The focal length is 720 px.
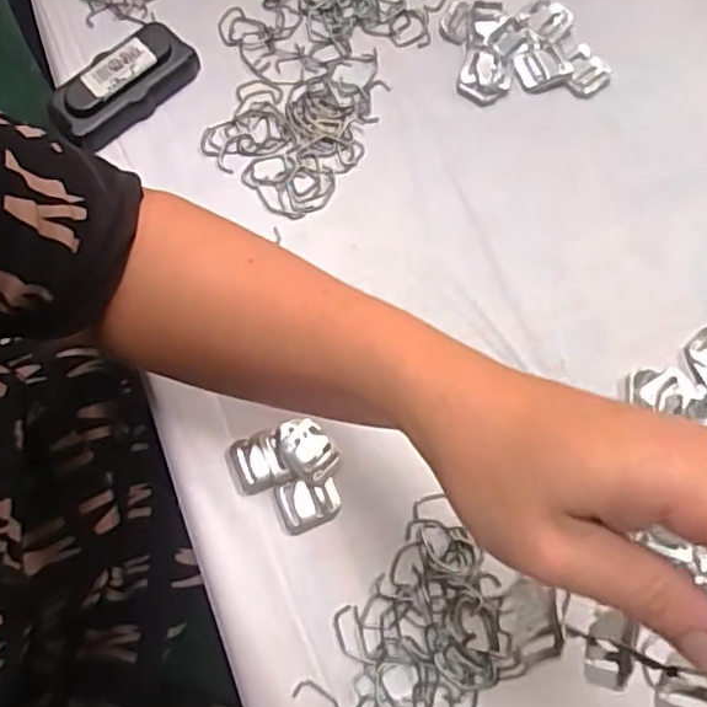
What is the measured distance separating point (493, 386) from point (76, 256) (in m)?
0.171

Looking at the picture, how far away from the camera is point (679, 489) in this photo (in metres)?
0.203

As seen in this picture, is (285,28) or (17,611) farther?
(285,28)

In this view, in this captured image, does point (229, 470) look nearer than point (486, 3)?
Yes

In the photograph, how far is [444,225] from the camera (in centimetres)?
47.6

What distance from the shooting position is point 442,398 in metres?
0.240

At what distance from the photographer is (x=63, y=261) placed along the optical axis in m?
0.278

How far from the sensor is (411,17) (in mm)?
515

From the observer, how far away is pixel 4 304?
10.59 inches

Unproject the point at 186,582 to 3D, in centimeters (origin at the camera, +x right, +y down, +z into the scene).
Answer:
(-12.3, 16.3, 52.7)

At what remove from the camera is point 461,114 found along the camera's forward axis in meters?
0.502

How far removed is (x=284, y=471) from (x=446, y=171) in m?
0.225

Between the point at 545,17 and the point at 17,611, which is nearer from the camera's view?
the point at 17,611

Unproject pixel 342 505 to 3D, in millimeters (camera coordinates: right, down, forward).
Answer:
(-9, 87, 432)

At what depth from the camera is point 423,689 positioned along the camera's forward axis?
0.413 meters

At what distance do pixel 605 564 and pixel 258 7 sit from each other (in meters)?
0.449

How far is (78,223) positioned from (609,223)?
35.0cm

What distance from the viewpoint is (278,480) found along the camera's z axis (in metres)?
0.427

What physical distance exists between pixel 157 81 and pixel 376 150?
0.157 m

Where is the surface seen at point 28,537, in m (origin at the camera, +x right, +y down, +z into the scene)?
(-0.191, 0.107, 0.414)

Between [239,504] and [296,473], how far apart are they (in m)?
0.038
